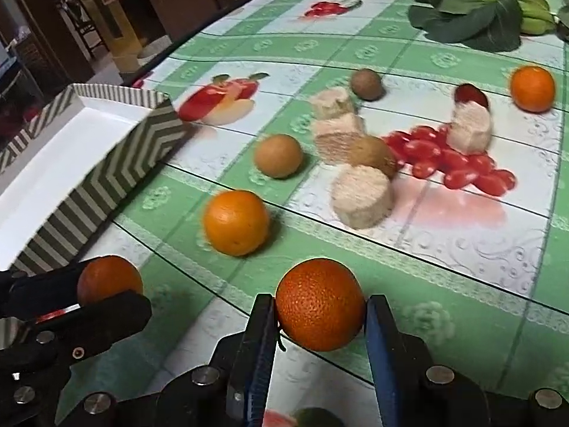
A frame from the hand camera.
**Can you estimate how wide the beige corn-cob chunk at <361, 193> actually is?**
around 3.0 cm

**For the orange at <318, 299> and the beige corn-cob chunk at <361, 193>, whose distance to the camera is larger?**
the beige corn-cob chunk

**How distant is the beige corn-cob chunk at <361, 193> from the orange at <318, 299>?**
around 7.4 cm

